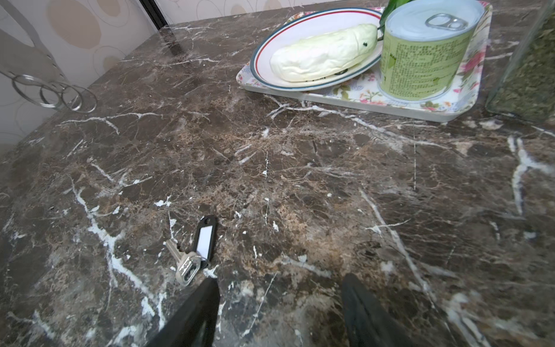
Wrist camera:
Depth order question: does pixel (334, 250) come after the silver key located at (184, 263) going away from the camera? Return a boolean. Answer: False
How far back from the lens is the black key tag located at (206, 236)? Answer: Looks like 19.2 cm.
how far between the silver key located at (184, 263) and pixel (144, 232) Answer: ~7.1 cm
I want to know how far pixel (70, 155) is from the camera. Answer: 35.3 cm, roughly.
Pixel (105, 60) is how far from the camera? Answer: Roughly 59.1 cm from the viewpoint.
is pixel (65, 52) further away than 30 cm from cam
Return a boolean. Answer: True
